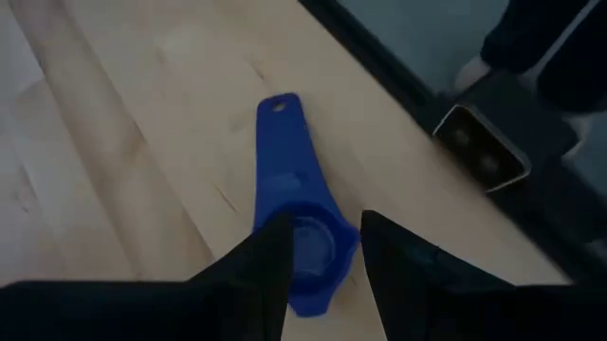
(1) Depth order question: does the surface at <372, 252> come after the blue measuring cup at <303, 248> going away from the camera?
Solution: No.
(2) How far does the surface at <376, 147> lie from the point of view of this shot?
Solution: Approximately 18.9 cm.
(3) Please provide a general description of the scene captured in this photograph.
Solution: A blue scoop-like utensil with a handle rests on a light wood-look surface, with the dark fingers of a gripper positioned near its bowl. A dark strip with a blocky fitting crosses the upper right, beyond which lies a grey area. The scene is dimly lit and somewhat blurred.
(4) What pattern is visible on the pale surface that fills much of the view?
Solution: The surface displays a wood-like pattern with streaks and darker marks resembling grain.
